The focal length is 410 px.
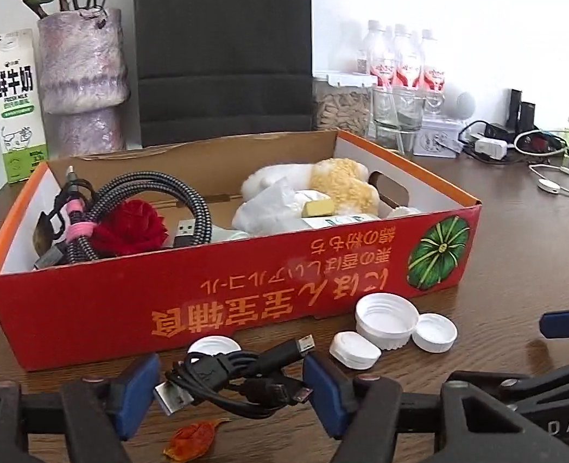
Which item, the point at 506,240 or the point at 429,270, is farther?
the point at 506,240

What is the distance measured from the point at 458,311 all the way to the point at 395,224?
0.303 ft

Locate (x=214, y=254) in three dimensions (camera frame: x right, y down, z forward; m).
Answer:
(-0.036, 0.012, 0.204)

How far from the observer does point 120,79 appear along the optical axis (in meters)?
0.51

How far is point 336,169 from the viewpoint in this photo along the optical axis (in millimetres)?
365

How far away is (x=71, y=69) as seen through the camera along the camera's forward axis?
456 mm

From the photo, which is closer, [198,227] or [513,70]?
[198,227]

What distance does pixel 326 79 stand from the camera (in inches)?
22.82

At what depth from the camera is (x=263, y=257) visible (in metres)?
0.22

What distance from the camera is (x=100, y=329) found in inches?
7.85

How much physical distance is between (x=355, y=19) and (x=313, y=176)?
0.46 m

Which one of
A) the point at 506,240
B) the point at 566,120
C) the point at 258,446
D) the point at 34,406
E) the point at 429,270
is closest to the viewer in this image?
the point at 34,406

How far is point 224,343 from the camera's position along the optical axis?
223 millimetres

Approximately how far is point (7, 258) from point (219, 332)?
0.439 feet

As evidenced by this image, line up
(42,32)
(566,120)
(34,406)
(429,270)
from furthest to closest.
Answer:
(566,120) → (42,32) → (429,270) → (34,406)

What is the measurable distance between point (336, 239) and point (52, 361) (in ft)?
0.59

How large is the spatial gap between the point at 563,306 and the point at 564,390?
20.5 centimetres

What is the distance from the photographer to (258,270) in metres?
0.22

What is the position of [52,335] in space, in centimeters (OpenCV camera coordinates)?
(-12.5, 5.6, 18.9)

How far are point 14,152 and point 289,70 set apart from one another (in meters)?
0.42

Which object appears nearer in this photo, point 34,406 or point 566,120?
point 34,406

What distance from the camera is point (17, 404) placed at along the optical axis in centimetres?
7.2

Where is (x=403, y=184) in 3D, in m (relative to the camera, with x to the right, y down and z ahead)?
(0.108, -0.043, 0.358)
